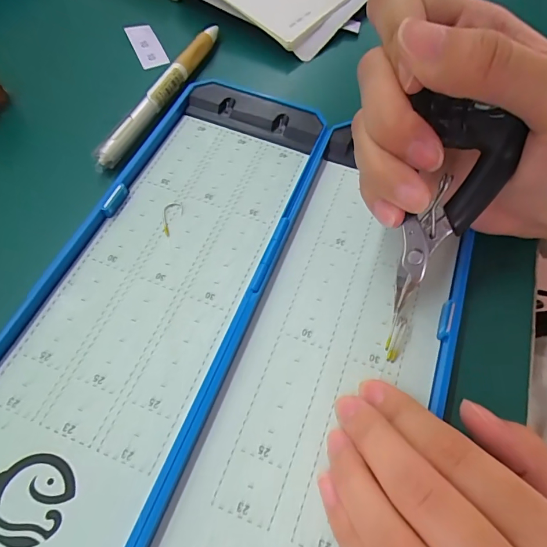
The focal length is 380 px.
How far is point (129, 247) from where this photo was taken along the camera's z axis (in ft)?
0.612

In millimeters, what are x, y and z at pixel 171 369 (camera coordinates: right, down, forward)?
(-43, 40, 161)

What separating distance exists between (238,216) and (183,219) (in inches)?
1.11

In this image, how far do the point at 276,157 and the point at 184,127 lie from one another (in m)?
0.059

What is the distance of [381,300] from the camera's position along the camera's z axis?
7.03 inches

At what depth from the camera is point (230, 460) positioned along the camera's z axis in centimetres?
14.5

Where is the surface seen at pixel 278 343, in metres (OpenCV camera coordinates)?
(0.002, 0.031, 0.168)

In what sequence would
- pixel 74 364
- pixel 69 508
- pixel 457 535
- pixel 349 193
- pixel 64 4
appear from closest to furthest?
pixel 457 535
pixel 69 508
pixel 74 364
pixel 349 193
pixel 64 4

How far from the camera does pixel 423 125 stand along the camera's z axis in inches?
5.23

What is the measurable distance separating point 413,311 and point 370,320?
2.1 cm

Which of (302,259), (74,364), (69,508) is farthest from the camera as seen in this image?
(302,259)

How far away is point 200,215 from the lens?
19.8 cm

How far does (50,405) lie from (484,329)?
195mm

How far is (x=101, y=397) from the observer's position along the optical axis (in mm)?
154

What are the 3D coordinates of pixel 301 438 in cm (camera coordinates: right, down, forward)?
(1.1, 6.4, 15.0)

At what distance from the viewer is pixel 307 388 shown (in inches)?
6.26

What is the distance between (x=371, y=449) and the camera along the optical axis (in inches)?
4.99

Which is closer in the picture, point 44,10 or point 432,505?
point 432,505

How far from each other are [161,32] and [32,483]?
1.112ft

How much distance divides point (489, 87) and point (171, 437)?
16.1 cm

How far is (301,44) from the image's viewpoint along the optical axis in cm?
26.3

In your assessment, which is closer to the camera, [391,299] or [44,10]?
[391,299]

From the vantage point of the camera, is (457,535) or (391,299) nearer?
(457,535)
